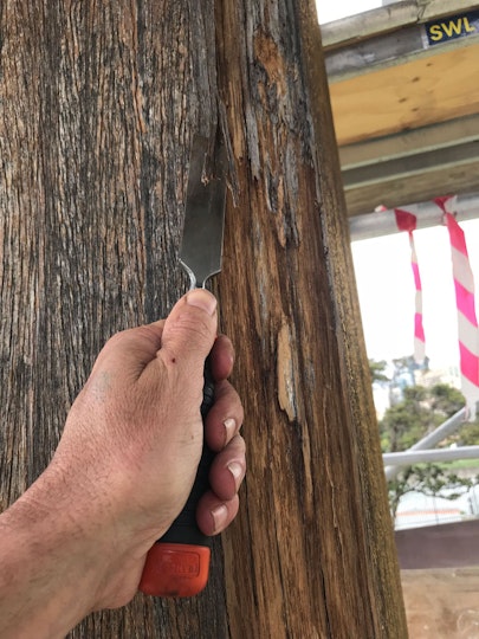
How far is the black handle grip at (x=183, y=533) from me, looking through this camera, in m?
about 0.339 meters
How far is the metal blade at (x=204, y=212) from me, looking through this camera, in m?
about 0.375 meters
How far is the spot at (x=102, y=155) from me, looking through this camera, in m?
about 0.397 meters
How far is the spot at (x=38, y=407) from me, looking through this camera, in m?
about 0.376 meters
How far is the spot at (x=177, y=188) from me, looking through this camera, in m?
about 0.387 meters
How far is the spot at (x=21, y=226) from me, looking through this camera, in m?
about 0.398 meters
